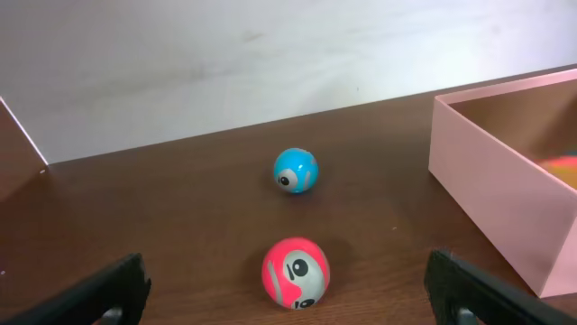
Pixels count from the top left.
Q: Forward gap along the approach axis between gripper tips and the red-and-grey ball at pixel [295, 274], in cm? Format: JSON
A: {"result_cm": 9}
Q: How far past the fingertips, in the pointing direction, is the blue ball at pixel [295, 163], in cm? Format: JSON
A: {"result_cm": 26}
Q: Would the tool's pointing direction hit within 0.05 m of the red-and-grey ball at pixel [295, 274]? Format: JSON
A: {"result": false}
